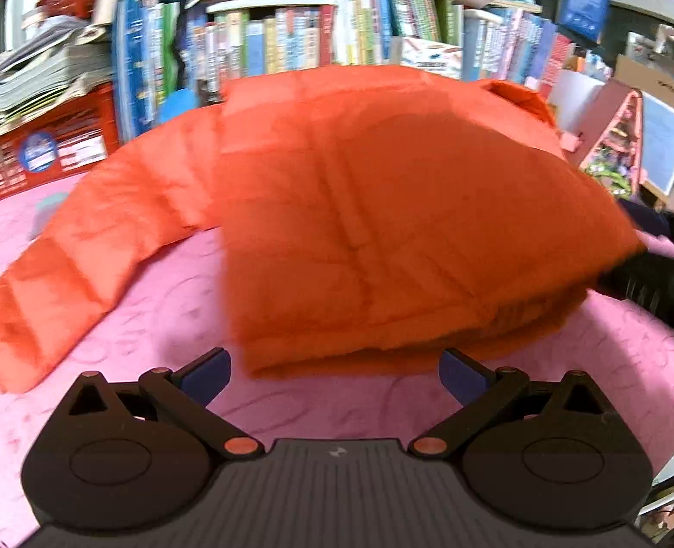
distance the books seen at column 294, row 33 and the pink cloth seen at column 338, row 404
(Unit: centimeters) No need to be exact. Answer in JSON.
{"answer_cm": 52}
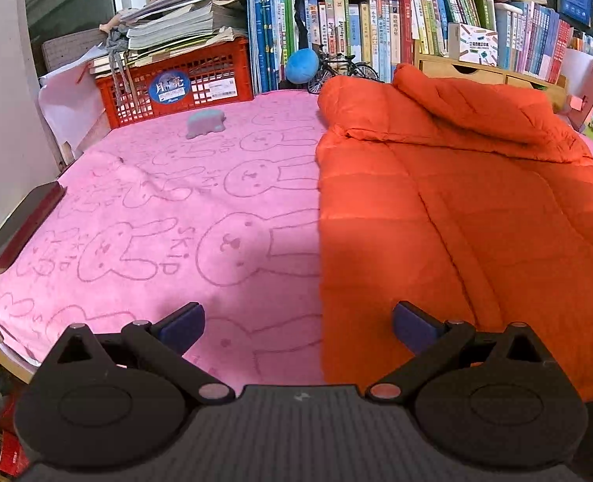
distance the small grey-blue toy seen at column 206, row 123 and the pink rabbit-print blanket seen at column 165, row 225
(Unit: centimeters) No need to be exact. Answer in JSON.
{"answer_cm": 25}
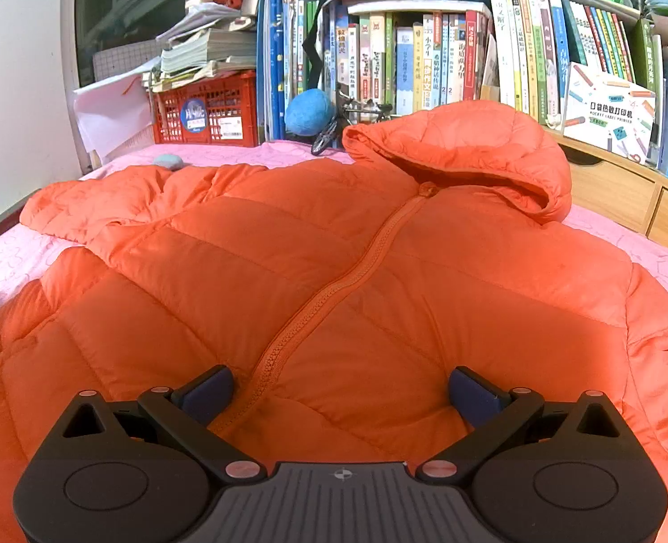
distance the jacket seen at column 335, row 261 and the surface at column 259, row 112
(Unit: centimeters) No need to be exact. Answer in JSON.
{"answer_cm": 44}
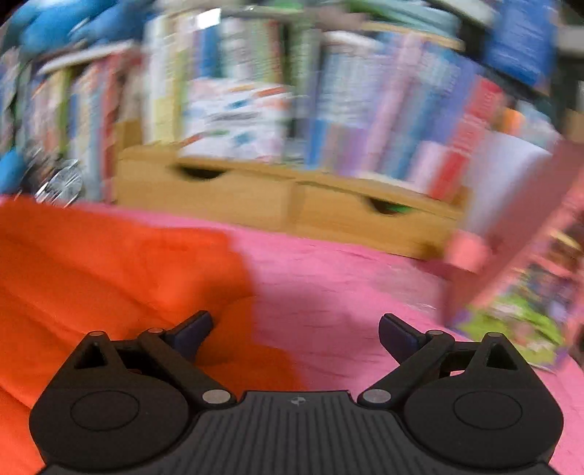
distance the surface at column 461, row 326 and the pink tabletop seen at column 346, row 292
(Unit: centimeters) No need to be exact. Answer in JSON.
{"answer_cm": 13}
